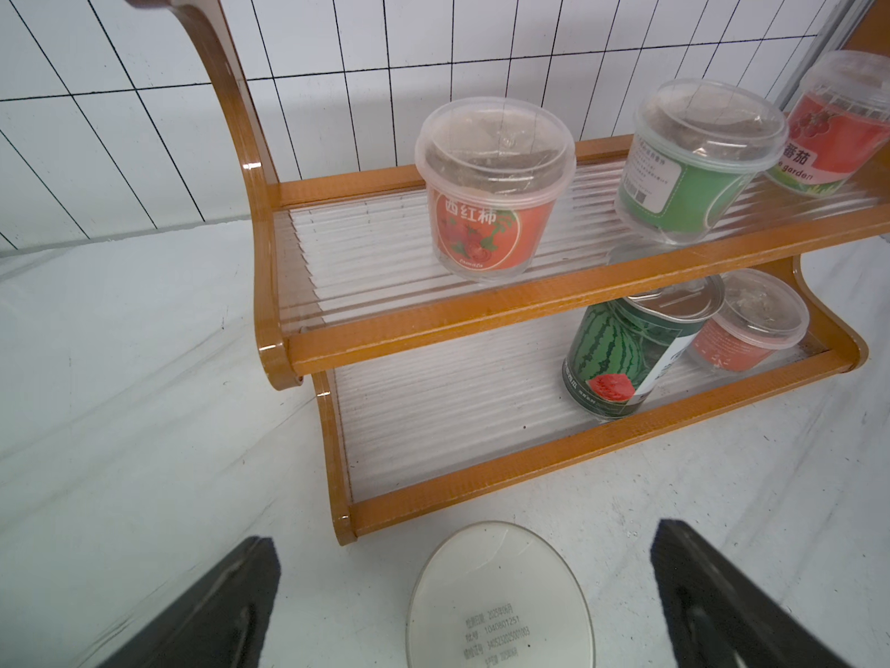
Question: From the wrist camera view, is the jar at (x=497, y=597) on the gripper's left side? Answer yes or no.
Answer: no

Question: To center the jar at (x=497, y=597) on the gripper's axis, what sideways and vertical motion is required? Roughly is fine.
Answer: Move 3 centimetres to the right and 9 centimetres down.

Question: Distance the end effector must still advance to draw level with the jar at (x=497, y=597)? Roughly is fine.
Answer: The jar at (x=497, y=597) is 4 centimetres ahead.

